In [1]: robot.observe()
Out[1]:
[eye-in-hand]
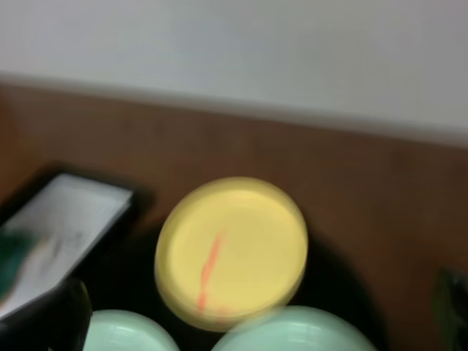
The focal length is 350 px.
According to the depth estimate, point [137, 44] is 0.685 meters from the camera.
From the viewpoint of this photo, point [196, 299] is 0.401 meters away.
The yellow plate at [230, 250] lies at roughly 0.435 meters from the camera.
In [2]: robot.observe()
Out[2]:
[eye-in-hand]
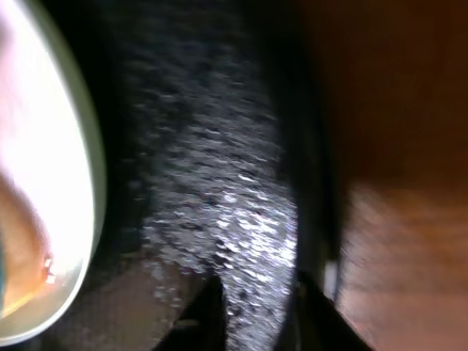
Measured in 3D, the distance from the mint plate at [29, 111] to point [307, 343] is 0.113 meters.
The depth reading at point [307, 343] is 0.070 meters.
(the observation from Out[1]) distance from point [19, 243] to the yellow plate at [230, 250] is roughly 0.295 meters
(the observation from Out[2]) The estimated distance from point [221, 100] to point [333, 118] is 0.036 meters.
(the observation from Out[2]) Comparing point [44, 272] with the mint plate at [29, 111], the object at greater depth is point [44, 272].
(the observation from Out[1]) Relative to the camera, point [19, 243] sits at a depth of 0.486 meters.
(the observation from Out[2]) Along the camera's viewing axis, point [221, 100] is 0.112 meters out.
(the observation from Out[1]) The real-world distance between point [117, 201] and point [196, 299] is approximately 0.211 meters.
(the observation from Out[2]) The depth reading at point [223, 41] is 0.105 meters.
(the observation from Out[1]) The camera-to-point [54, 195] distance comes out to 0.552 meters.
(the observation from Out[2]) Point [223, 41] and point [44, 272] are 0.115 meters apart.
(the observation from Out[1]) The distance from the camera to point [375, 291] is 0.386 meters.
